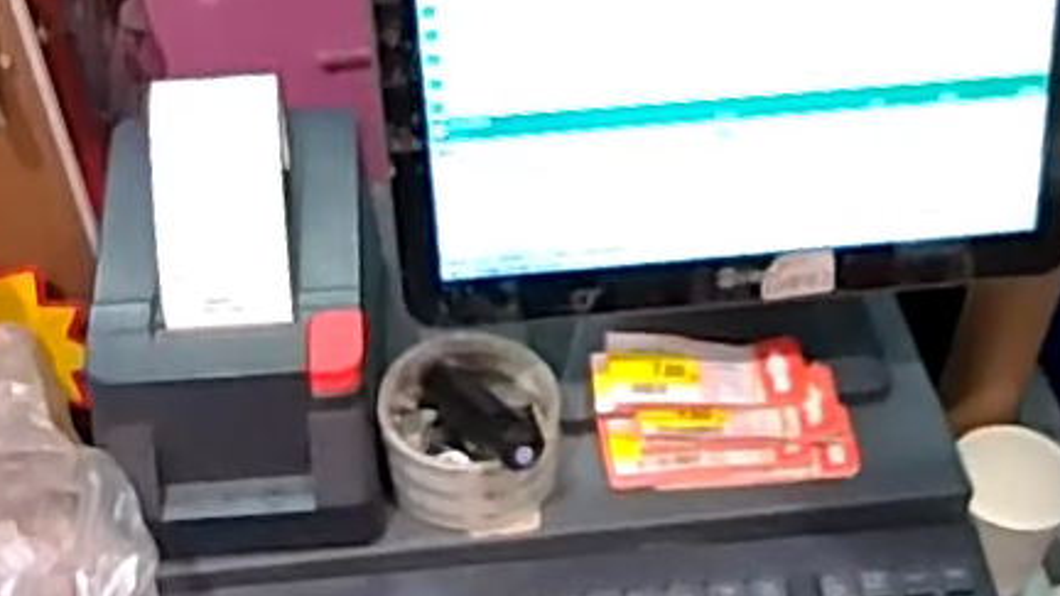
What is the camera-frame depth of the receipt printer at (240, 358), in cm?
65.2
